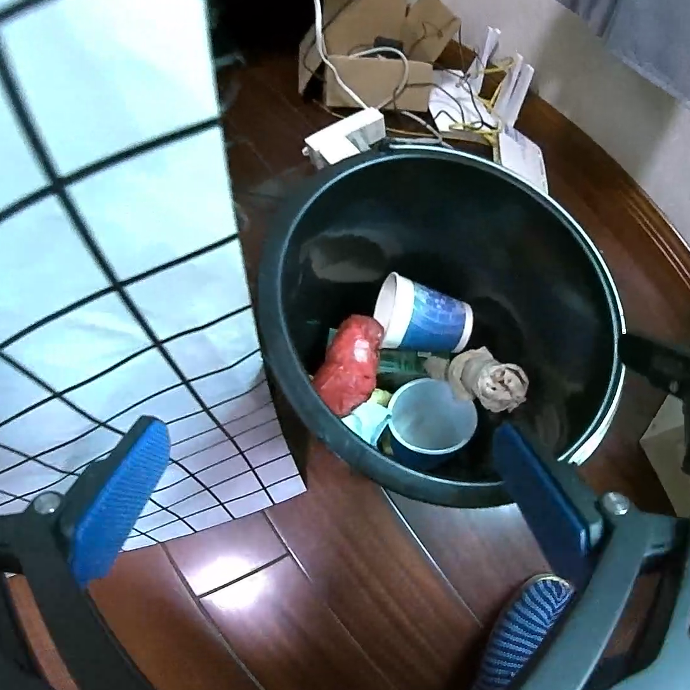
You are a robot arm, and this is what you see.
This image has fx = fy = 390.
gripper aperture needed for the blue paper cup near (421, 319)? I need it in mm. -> 61 mm
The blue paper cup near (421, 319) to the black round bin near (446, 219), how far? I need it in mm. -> 92 mm
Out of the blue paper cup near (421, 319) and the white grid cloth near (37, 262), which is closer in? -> The white grid cloth
